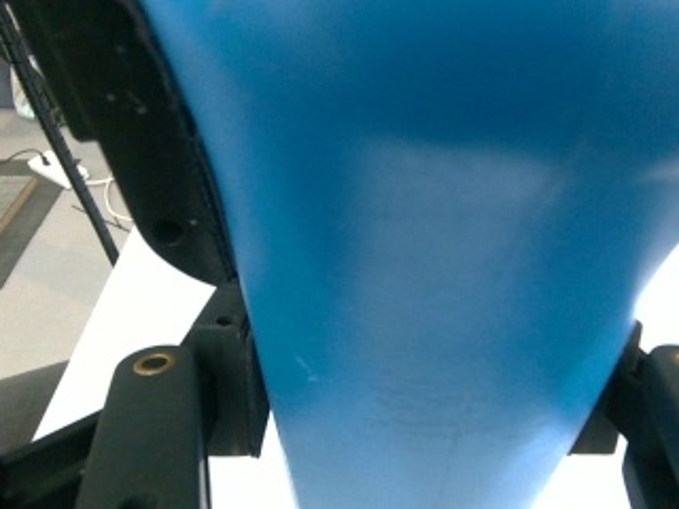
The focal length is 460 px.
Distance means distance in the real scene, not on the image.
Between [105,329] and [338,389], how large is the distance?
1.135ft

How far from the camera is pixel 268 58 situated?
36 millimetres

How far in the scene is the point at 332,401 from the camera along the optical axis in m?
0.067

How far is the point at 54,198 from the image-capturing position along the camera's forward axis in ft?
4.912

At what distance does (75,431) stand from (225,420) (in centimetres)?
2.2

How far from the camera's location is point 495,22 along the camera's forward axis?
3.2cm

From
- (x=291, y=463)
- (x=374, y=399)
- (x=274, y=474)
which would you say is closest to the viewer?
(x=374, y=399)

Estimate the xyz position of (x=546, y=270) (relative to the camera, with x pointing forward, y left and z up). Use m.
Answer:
(0.048, -0.022, -0.002)

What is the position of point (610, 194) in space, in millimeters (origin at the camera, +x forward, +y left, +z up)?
(41, -25, 5)

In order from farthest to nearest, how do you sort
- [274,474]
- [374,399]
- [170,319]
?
1. [170,319]
2. [274,474]
3. [374,399]

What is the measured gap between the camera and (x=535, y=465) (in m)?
0.079

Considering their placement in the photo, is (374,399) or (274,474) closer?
(374,399)

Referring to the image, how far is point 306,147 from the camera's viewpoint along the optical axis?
0.041 metres

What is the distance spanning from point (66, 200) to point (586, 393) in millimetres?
1704

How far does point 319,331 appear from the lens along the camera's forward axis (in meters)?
0.058

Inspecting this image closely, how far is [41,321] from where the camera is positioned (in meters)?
1.154

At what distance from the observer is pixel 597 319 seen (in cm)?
5.4

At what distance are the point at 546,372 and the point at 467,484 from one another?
31mm

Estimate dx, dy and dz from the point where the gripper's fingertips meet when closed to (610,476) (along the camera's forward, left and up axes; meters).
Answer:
(0.165, -0.155, -0.130)

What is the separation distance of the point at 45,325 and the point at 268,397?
1292mm

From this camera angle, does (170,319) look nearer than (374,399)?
No

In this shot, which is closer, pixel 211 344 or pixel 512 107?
pixel 512 107

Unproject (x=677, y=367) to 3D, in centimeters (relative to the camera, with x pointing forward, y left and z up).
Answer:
(6.8, -5.1, -1.7)

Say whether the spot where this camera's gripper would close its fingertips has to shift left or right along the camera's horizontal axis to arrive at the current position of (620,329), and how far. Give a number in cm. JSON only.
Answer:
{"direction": "right", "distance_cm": 2.4}

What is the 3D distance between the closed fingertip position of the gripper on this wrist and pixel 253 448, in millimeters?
50

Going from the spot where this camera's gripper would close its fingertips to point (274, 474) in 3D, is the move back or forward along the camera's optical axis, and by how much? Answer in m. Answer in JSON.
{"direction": "forward", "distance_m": 0.169}

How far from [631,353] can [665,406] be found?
1.6 cm
